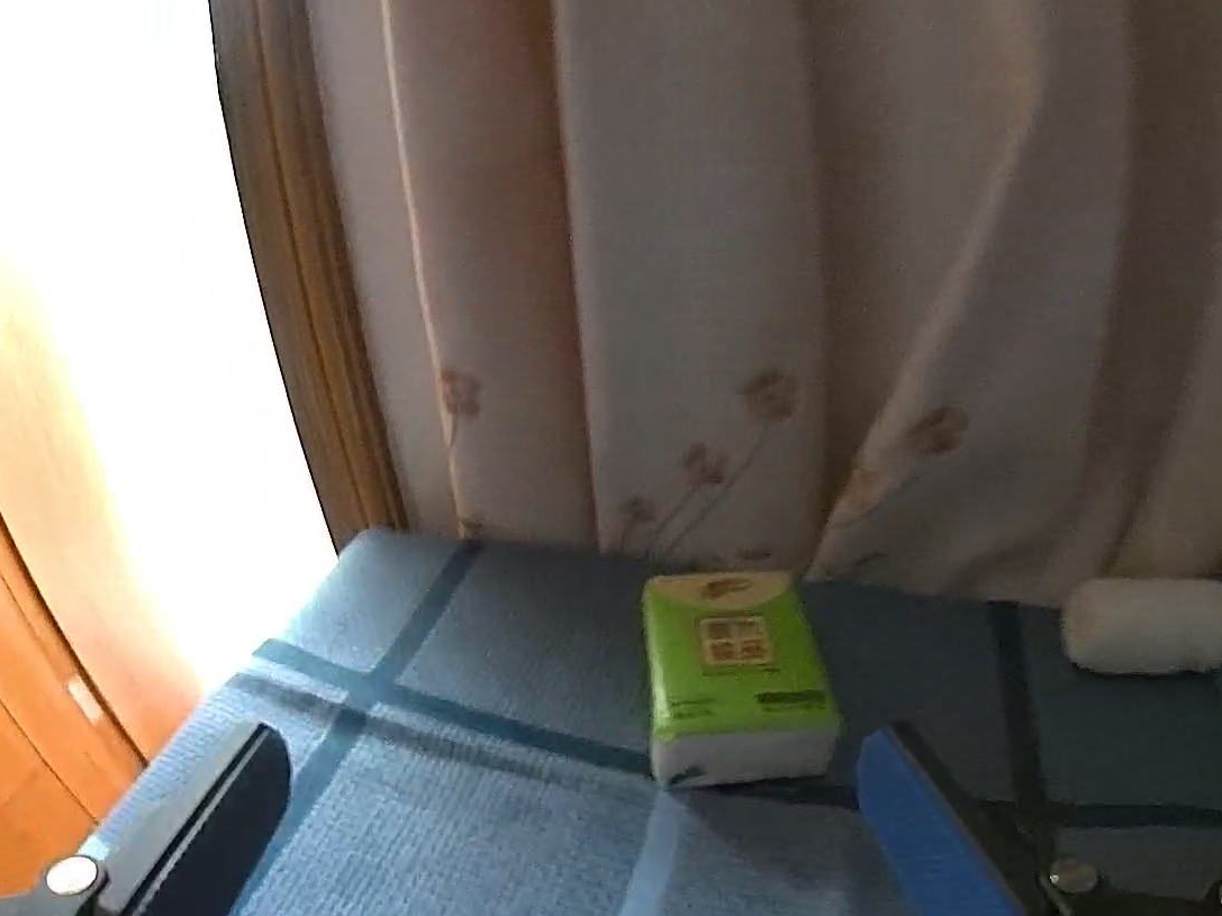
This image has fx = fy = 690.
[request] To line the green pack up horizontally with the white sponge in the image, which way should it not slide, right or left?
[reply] Left
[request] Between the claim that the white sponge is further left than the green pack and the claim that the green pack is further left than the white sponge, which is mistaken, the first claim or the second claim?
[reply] The first claim
